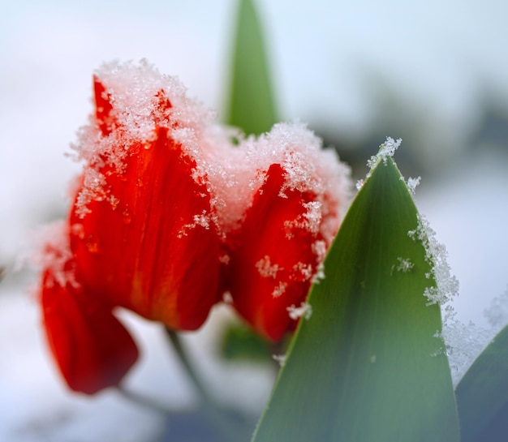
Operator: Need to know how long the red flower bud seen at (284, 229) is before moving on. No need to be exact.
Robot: Around 4cm, longest side.
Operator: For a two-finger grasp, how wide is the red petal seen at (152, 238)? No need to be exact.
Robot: Approximately 3cm.
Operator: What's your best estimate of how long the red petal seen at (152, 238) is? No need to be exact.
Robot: Roughly 4cm at its longest.
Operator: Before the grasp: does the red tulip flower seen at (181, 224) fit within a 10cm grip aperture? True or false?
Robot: True.
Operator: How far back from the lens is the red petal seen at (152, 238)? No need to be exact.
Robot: Maybe 19cm.
